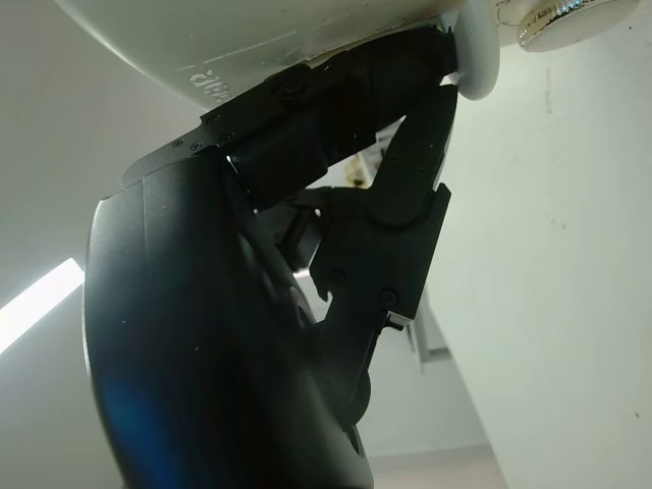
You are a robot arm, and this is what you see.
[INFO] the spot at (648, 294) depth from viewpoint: 8.5 cm.
